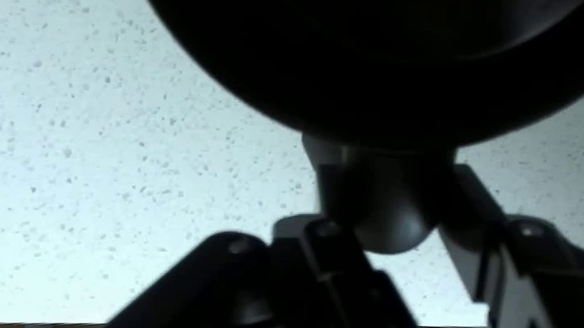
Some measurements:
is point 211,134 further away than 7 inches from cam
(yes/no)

yes

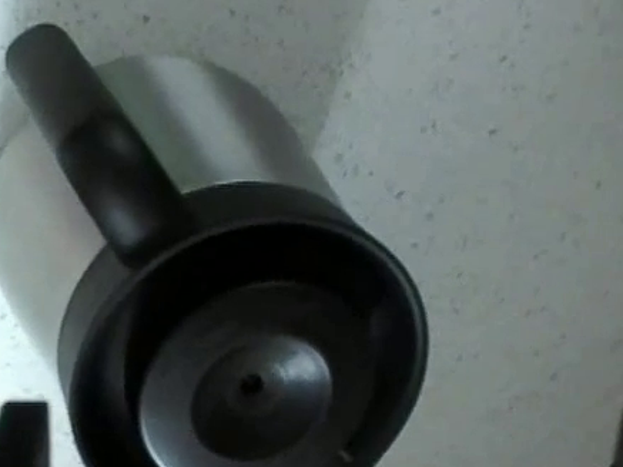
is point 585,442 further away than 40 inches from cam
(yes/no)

no

